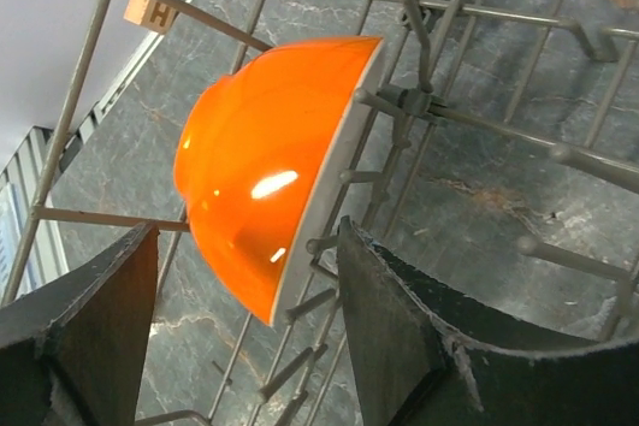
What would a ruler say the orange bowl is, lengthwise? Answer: Around 8.9 centimetres
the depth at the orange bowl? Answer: Around 16.7 centimetres
